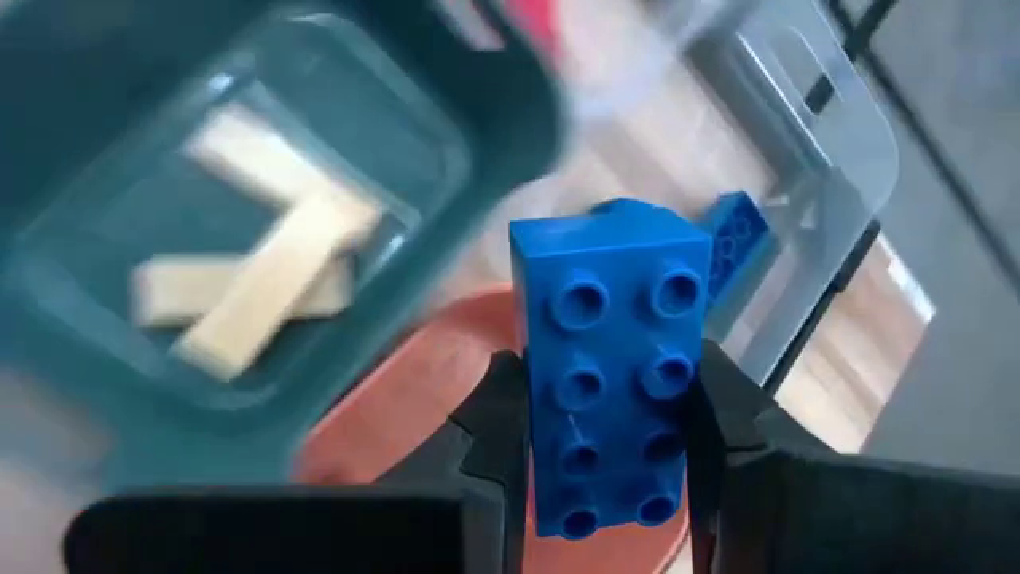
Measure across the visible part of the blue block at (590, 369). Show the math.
Physical span: about 2.7 cm
Edge pixels: (529, 375), (699, 359)
Span in pixels = sqrt((699 - 529)^2 + (375 - 359)^2) = 171 px
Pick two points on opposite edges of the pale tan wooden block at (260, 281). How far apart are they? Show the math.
Physical span: about 2.4 cm
Edge pixels: (243, 267), (292, 308)
Span in pixels = sqrt((292 - 243)^2 + (308 - 267)^2) = 64 px
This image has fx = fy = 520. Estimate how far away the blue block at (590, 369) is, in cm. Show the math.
Distance from the camera = focal length * physical span / span in pixels = 520 * 2.7 / 171 = 8.2 cm
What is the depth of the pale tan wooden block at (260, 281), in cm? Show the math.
Distance from the camera = focal length * physical span / span in pixels = 520 * 2.4 / 64 = 19.5 cm
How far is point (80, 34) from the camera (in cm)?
16.2
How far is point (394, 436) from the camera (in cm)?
22.2
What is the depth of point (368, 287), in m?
0.24
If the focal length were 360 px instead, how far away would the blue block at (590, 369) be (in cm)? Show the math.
Distance from the camera = focal length * physical span / span in pixels = 360 * 2.7 / 171 = 5.7 cm
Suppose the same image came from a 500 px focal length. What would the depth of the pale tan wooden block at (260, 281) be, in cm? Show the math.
Distance from the camera = focal length * physical span / span in pixels = 500 * 2.4 / 64 = 18.8 cm
